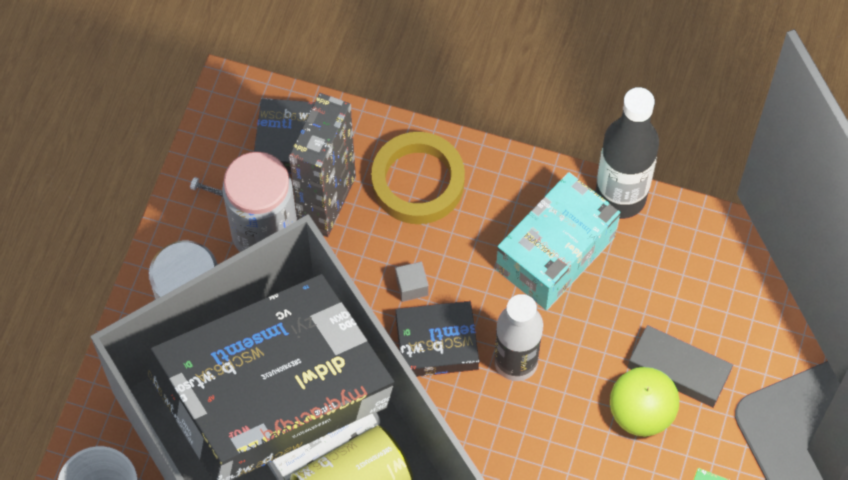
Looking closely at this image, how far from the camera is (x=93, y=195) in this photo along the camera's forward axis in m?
3.371

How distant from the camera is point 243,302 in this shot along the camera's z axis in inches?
91.48

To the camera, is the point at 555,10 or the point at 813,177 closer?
the point at 813,177

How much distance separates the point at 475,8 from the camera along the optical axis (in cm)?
350.8

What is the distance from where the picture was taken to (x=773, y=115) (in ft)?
6.853

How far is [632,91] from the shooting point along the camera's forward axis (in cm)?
223.3

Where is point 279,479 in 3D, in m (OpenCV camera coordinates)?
(-0.150, 0.248, 2.208)

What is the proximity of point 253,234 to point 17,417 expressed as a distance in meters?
1.022

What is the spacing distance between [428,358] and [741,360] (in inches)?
13.67

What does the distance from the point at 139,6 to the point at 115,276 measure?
48.3cm

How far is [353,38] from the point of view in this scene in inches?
137.22

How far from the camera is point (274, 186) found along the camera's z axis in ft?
7.512

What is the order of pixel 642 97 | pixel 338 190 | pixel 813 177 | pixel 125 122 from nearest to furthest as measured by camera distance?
pixel 813 177
pixel 642 97
pixel 338 190
pixel 125 122

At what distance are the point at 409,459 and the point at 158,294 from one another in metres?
0.324

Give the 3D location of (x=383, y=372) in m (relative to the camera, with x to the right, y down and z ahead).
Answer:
(-0.041, 0.135, 2.171)

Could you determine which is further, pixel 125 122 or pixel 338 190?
pixel 125 122

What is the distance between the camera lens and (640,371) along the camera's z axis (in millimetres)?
2288
